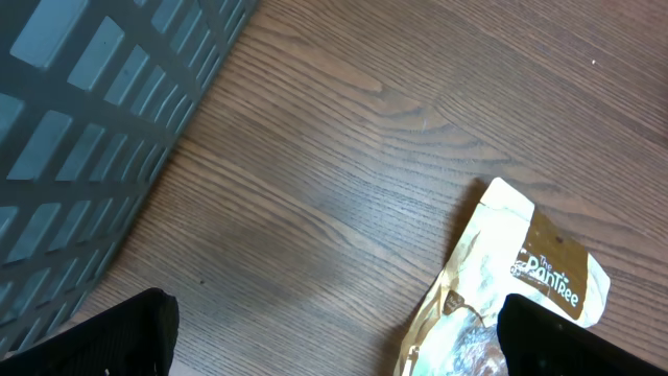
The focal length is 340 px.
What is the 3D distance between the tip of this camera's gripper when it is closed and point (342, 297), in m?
0.200

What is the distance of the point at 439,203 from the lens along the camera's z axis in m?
0.296

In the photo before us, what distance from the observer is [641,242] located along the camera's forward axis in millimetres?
312

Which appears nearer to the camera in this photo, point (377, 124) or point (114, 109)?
point (114, 109)

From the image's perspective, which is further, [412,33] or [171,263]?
[412,33]

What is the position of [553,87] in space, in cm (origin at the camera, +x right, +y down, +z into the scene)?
(20.0, -9.3, 30.8)

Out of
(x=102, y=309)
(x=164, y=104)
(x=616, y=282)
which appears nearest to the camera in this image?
(x=164, y=104)

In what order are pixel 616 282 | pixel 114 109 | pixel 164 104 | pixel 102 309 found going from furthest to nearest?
pixel 616 282 → pixel 102 309 → pixel 164 104 → pixel 114 109

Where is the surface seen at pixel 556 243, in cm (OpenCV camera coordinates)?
(18.6, 4.6, 28.3)

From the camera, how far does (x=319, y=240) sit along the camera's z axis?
0.285m

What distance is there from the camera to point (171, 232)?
0.900ft

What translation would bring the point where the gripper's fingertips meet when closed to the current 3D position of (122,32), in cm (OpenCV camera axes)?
(-8.4, -9.6, 3.9)

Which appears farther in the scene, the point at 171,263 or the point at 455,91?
the point at 455,91

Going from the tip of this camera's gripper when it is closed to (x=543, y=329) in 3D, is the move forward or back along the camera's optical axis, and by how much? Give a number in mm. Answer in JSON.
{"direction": "back", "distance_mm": 19}

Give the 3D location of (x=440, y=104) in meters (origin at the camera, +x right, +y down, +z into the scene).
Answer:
(0.093, -0.074, 0.298)

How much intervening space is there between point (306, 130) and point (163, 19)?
0.474 feet

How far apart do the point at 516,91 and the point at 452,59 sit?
0.066 meters

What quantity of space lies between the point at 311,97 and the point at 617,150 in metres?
0.287

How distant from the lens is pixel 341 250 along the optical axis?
287 millimetres

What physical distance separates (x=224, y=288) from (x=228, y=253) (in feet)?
0.096

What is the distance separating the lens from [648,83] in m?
0.316

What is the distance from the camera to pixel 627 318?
30.9 centimetres

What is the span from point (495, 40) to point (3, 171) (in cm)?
34.4

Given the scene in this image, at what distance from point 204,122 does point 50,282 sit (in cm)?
15.0

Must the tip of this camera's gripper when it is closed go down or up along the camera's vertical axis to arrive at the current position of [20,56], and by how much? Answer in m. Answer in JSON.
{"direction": "up", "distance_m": 0.072}

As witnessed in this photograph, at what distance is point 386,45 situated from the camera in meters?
0.294

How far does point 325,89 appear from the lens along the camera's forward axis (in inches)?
11.36
